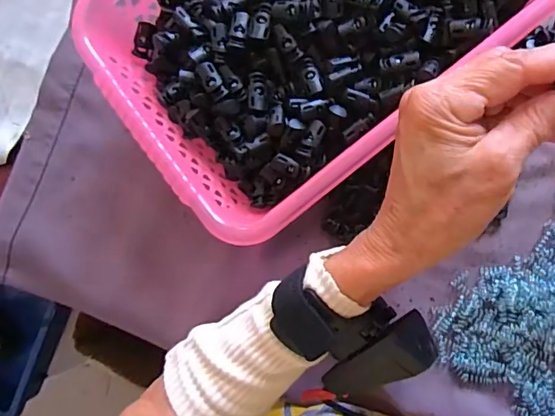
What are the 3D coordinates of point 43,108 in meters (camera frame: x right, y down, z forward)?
(-0.203, -0.087, 0.464)

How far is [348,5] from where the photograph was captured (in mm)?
341

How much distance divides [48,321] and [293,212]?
1.908ft

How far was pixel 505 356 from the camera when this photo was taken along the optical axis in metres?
0.34

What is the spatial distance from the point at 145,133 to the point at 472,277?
262 millimetres

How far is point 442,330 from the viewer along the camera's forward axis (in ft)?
1.17

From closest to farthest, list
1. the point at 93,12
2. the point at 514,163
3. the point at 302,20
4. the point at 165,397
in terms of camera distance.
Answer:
the point at 514,163, the point at 165,397, the point at 302,20, the point at 93,12

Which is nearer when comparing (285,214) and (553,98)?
(553,98)

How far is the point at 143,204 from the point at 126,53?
12.2 centimetres

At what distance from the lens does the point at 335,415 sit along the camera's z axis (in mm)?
358

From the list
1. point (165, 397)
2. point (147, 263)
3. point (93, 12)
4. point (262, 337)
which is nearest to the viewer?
point (262, 337)

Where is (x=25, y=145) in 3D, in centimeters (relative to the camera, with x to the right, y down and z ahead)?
(-21.8, -5.4, 46.3)

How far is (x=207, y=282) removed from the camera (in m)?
0.41

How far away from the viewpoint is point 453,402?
340 millimetres

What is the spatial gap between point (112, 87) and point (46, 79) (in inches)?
5.09

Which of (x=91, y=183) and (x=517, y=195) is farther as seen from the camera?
(x=91, y=183)

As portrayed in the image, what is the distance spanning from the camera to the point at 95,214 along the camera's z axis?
44.4 centimetres

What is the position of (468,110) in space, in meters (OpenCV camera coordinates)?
(0.082, -0.042, 0.198)

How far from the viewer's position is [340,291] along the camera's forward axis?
0.24m

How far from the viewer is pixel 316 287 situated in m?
0.25

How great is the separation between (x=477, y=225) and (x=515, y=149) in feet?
0.12

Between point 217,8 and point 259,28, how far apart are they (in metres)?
0.03

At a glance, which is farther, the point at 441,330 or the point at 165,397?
the point at 441,330
